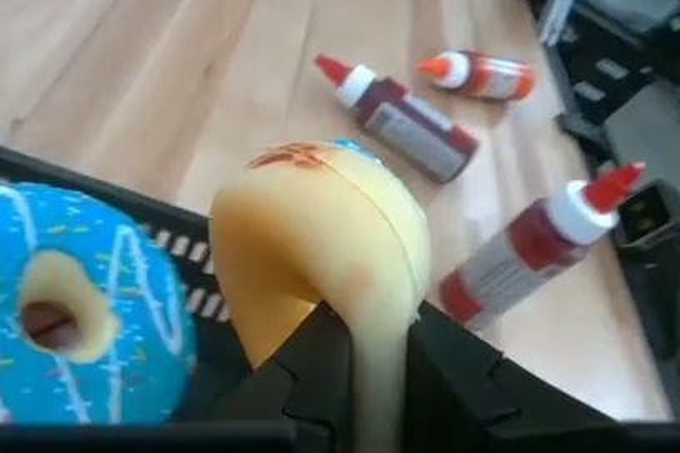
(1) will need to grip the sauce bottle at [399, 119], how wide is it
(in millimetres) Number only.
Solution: 37
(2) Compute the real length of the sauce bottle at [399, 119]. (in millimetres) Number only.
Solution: 122
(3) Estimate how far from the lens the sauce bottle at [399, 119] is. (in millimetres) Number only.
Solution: 350
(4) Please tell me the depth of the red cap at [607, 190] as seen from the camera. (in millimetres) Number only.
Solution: 233
